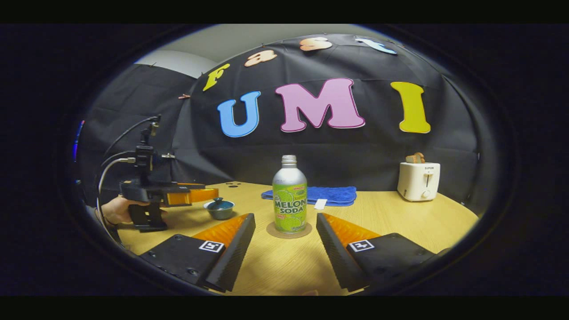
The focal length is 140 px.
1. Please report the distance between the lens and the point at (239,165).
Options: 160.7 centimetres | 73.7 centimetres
73.7 centimetres
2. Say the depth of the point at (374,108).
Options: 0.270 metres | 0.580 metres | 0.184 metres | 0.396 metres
0.396 metres
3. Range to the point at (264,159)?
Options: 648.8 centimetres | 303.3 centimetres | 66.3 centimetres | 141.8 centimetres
66.3 centimetres
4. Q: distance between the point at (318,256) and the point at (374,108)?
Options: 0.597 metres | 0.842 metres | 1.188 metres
0.597 metres
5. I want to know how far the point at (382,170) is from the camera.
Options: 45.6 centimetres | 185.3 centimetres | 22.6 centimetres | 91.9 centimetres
45.6 centimetres
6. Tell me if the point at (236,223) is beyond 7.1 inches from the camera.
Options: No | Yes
No
